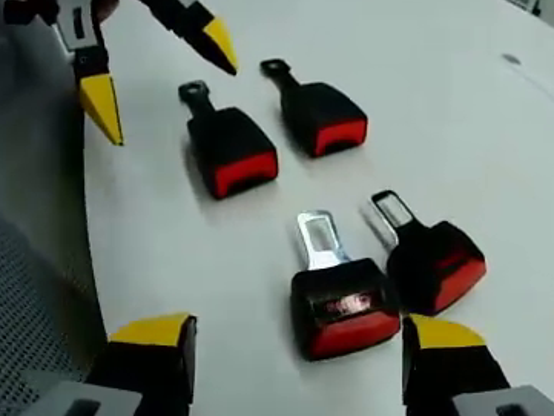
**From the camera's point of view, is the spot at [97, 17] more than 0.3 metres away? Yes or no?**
no

